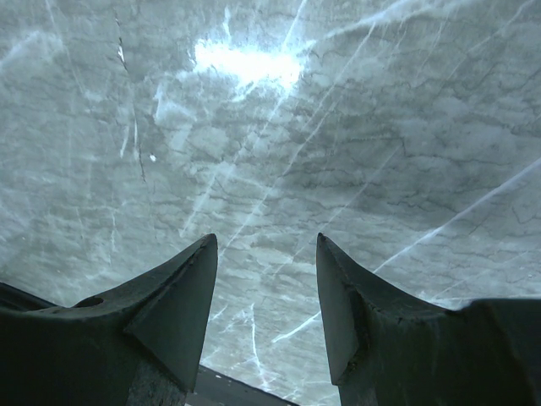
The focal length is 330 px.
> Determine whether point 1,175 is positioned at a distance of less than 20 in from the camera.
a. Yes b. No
a.
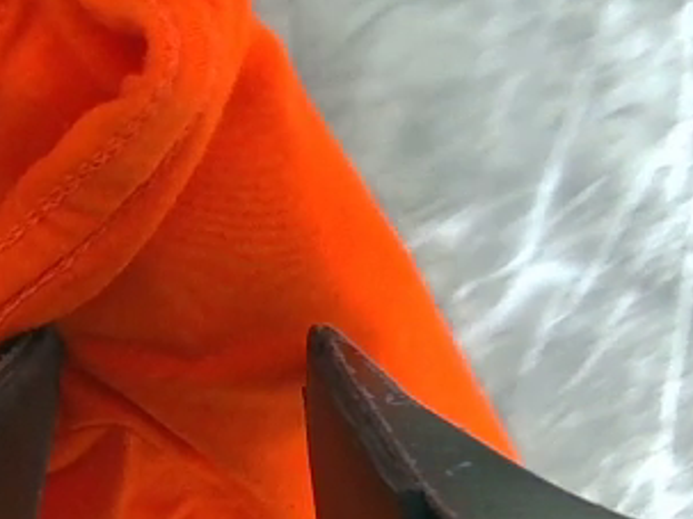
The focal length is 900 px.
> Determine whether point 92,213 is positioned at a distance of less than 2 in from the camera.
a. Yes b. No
b.
